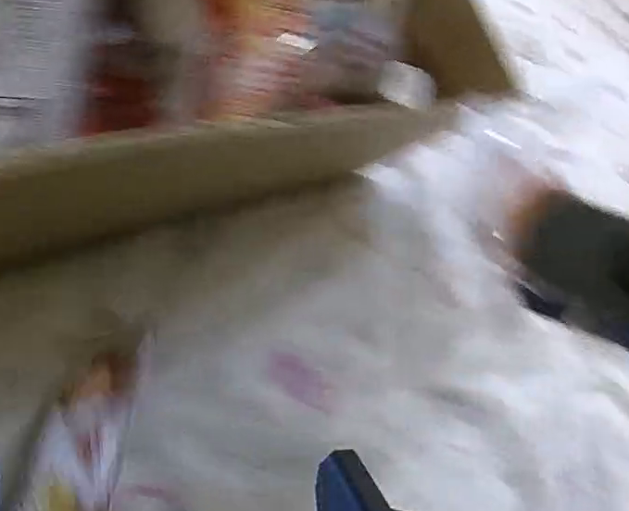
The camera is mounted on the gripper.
Q: How far from the camera would you say pixel 343,405 is?
A: around 18.6 centimetres
Q: Which is the far one, pixel 290,214 or pixel 534,274?
A: pixel 290,214
Q: Does the camera see pixel 436,408 from a shorter distance than pixel 6,392? Reply YES or NO.
A: NO
Q: Between pixel 534,274 and pixel 343,405, how far is it?
A: around 10.0 centimetres
Q: How far off is pixel 431,325 from whoever took this picture?
A: around 22.6 centimetres
Q: What distance is there between pixel 6,392 and pixel 612,449?
A: around 25.8 centimetres
Q: Checking: how far is pixel 612,449 from my camera right now?
A: around 23.7 centimetres
